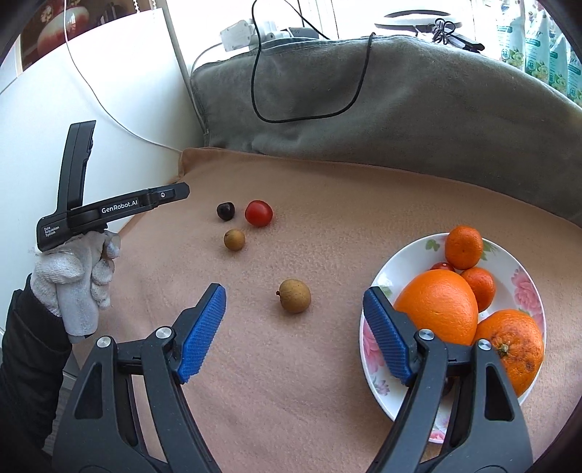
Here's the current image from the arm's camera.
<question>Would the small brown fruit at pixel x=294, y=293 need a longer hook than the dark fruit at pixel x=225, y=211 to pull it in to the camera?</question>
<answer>No</answer>
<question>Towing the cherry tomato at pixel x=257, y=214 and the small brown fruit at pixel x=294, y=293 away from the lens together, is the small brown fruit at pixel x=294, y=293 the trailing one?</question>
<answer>Yes</answer>
